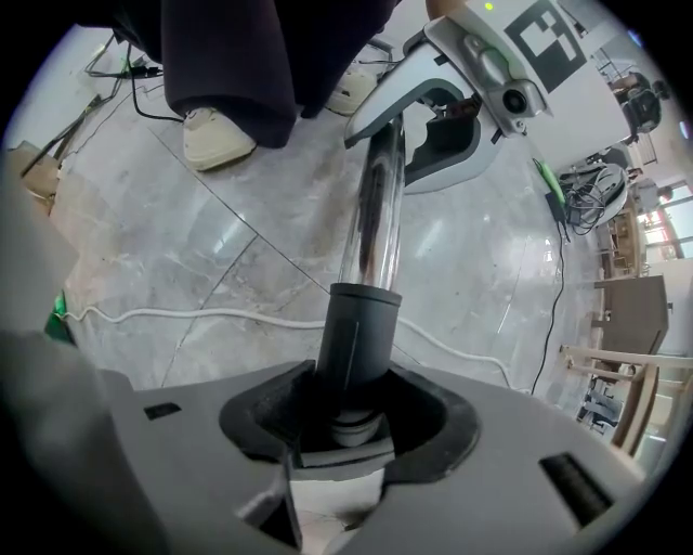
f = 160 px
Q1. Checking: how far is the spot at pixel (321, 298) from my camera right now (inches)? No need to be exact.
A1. 8 inches

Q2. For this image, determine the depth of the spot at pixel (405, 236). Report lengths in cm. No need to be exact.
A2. 22 centimetres

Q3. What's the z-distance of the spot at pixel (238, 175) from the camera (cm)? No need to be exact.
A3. 19 centimetres

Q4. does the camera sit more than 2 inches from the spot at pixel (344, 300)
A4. yep

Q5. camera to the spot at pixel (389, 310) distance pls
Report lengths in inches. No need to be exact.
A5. 3 inches

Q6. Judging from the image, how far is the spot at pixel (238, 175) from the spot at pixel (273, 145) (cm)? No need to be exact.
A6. 7 centimetres

